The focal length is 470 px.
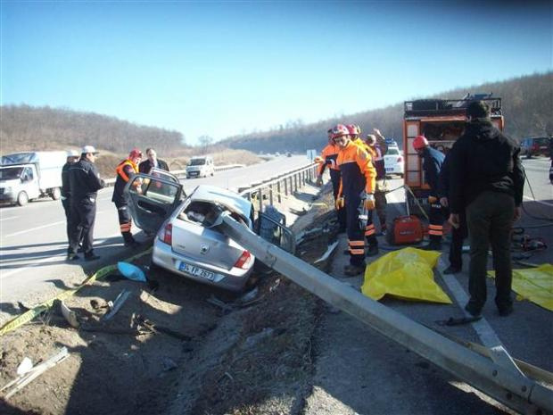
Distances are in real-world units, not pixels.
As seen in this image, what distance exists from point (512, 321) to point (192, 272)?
3830 mm

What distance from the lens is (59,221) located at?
43.8ft

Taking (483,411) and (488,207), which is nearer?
(483,411)

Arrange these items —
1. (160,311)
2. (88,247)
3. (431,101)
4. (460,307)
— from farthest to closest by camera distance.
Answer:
(431,101) → (88,247) → (160,311) → (460,307)

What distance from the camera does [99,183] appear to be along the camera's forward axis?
803 centimetres

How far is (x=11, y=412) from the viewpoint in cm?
386

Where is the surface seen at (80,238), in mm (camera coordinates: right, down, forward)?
(-3534, 564, 8500)

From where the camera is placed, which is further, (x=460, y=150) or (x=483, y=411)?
(x=460, y=150)

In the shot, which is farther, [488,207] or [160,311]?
[160,311]

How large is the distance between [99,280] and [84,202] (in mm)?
1968

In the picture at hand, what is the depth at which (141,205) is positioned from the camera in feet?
25.7

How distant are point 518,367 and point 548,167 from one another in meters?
24.6

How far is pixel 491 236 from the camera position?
430cm

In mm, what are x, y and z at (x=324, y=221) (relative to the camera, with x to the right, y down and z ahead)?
(1086, 325, 10711)

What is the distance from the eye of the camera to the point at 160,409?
173 inches

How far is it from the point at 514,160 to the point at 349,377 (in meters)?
2.50

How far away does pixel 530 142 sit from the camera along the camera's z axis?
33.6 metres

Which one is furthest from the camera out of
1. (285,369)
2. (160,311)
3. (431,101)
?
(431,101)

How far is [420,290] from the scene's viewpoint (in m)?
4.93

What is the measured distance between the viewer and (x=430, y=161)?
23.7 feet

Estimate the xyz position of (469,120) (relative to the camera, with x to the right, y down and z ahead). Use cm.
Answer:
(178, -80, 434)

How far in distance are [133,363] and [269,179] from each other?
367 inches

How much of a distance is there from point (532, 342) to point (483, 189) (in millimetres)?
1338
